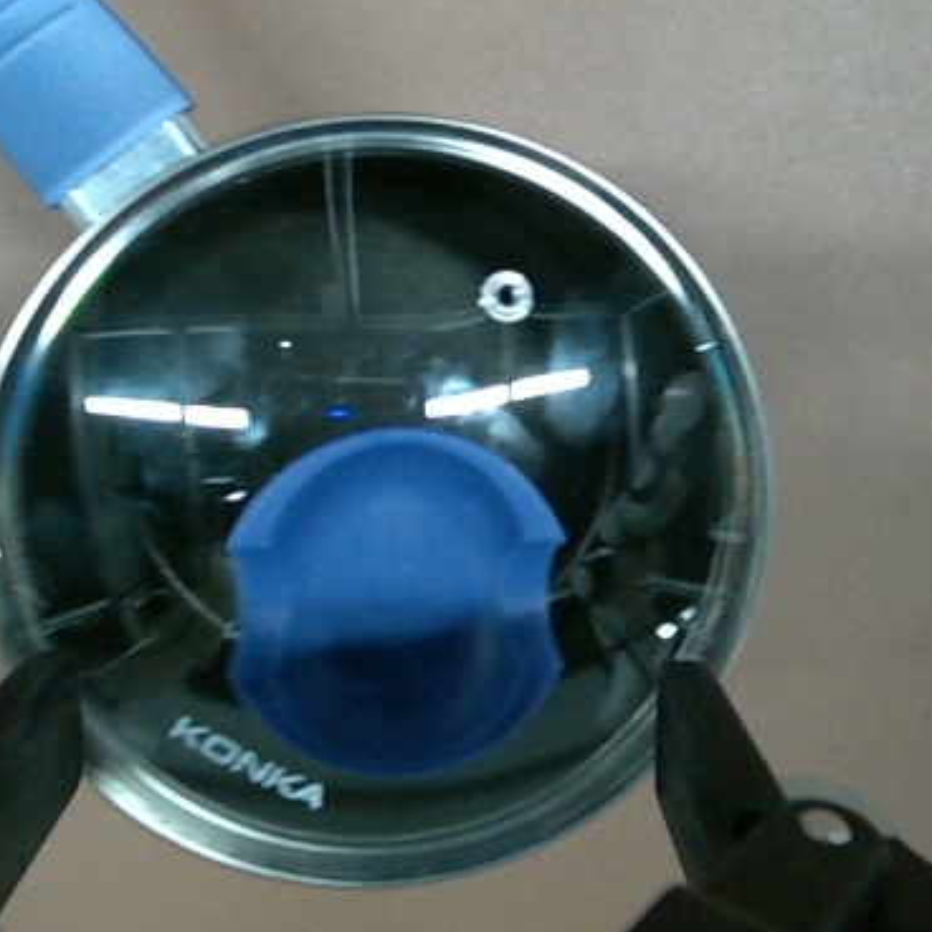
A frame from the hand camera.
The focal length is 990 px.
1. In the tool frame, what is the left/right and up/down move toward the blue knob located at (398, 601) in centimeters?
0.5 right; 1.7 up
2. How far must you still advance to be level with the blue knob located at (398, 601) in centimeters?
0.7
